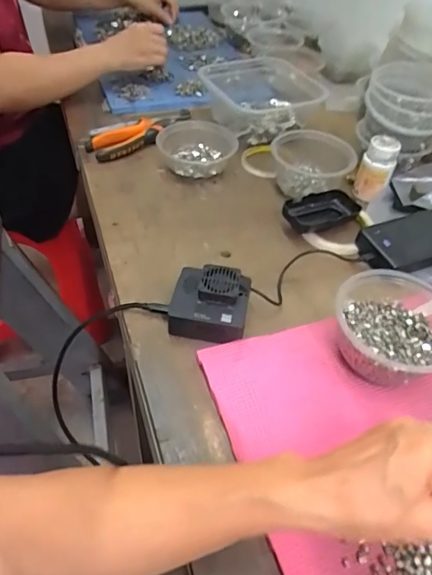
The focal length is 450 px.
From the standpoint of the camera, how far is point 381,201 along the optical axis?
0.634m

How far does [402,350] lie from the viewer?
0.425m

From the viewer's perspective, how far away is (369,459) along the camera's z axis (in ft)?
0.914

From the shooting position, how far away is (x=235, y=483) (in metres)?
0.285

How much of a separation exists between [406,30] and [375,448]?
26.45 inches

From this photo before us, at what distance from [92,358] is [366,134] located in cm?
71.9

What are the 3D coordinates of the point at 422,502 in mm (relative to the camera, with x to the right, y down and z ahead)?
(124, 129, 269)

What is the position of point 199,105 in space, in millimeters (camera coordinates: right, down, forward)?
(-30, -321, 792)

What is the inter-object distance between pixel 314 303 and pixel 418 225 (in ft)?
0.590

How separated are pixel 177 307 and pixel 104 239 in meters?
0.169

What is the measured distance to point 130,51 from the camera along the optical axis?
2.411 feet

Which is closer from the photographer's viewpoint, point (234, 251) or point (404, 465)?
point (404, 465)

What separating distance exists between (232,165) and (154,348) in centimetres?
32.6

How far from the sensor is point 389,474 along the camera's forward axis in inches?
10.57

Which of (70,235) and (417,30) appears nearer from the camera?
(417,30)

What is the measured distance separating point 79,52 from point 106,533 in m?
0.677

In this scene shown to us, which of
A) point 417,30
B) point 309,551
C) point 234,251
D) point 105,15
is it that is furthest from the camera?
point 105,15

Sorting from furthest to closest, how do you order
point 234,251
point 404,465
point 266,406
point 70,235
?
point 70,235 → point 234,251 → point 266,406 → point 404,465

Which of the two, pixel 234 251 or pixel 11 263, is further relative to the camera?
pixel 11 263

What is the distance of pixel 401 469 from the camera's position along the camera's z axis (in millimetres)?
270

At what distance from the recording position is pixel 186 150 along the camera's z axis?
67.7 centimetres

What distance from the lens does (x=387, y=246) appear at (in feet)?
1.763

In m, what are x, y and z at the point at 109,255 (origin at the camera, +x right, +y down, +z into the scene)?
(-0.127, -0.038, 0.536)
